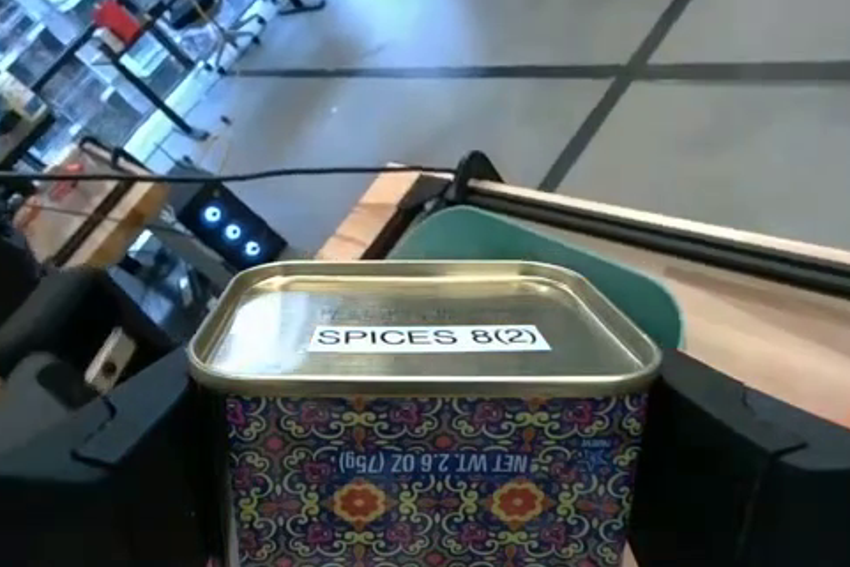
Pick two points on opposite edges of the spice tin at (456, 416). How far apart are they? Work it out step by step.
Physical size ~ 5.6 cm
Edge pixels: (225, 416), (644, 416)
Apparent size = 644 - 225 = 419 px
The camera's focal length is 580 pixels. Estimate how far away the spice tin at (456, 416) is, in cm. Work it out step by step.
Distance from the camera = focal length * physical size / apparent size = 580 * 5.6 / 419 = 7.8 cm
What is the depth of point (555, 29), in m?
2.391
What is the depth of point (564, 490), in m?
0.078
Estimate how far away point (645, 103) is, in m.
1.832
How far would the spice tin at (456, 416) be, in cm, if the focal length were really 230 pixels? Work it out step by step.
Distance from the camera = focal length * physical size / apparent size = 230 * 5.6 / 419 = 3.1 cm
